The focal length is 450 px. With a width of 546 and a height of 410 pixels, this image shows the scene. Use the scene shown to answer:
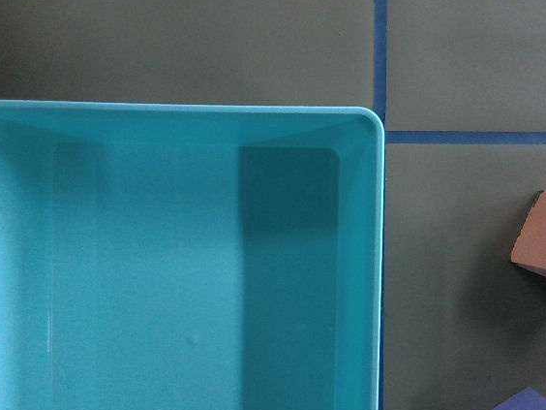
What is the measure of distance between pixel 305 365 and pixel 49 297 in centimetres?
20.6

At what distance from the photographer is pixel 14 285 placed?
1.072ft

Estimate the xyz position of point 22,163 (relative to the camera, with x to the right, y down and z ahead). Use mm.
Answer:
(-181, -30, 331)

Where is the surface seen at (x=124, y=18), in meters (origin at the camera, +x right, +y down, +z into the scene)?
(-0.115, -0.144, 0.353)

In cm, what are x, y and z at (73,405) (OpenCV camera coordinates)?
(-15.7, 15.7, 35.5)

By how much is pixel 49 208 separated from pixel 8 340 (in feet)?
0.325

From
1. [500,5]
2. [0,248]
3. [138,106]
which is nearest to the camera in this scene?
[138,106]

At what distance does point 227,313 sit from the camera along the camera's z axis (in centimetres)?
35.3

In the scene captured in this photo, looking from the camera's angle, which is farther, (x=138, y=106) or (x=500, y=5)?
(x=500, y=5)

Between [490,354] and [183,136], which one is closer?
[183,136]

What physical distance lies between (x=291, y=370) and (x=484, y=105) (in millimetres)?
257

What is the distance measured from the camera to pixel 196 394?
354mm

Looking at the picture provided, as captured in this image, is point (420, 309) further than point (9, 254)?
Yes

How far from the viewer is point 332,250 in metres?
0.351

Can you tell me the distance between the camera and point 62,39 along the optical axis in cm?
35.4

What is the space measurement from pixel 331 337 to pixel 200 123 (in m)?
0.192

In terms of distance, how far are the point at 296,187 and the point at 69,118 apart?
0.540 feet

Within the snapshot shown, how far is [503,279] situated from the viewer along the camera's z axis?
350 millimetres

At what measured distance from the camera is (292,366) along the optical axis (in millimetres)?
352

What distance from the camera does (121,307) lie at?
0.354m

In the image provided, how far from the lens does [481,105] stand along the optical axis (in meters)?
0.349

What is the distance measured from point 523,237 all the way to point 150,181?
292 millimetres

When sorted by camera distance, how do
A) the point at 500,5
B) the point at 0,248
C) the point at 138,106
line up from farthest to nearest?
1. the point at 500,5
2. the point at 0,248
3. the point at 138,106
